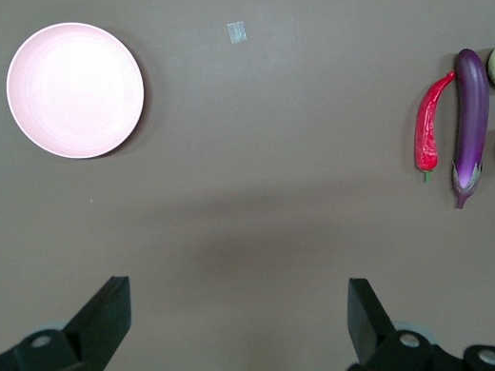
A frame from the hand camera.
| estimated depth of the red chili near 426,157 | 22.5 inches. |
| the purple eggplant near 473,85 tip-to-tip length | 8.9 inches. |
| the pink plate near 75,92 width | 7.7 inches. |
